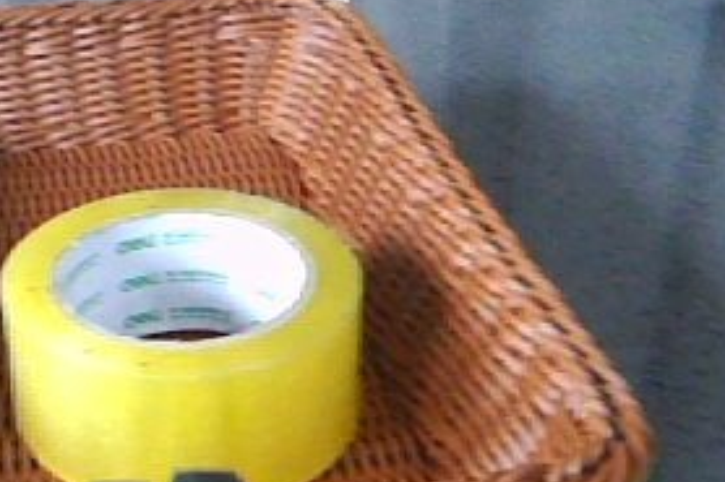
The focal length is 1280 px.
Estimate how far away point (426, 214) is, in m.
0.44
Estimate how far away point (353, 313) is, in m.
0.38
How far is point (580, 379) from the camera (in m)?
0.34
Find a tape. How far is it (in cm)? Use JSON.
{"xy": [178, 319], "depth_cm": 45.1}
